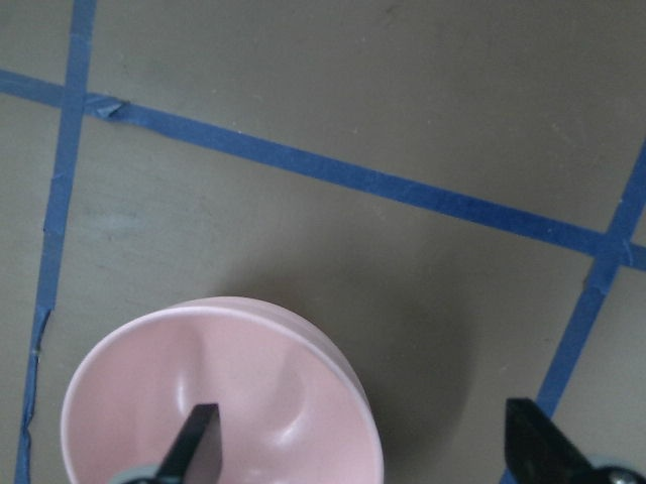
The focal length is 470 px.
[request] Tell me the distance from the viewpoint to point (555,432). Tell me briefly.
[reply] It's roughly 0.122 meters from the lens.
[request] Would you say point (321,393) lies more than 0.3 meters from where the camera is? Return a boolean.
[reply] false
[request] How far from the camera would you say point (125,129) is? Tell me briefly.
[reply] I'd estimate 0.203 meters.
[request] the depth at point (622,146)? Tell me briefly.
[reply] 0.181 meters.
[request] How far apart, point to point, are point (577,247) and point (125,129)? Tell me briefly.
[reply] They're about 0.196 meters apart.
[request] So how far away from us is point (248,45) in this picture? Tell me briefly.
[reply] I'd estimate 0.189 meters.
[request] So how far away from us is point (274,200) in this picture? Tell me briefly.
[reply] Around 0.202 meters.
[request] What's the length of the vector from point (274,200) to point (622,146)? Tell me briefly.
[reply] 0.140 meters or so.
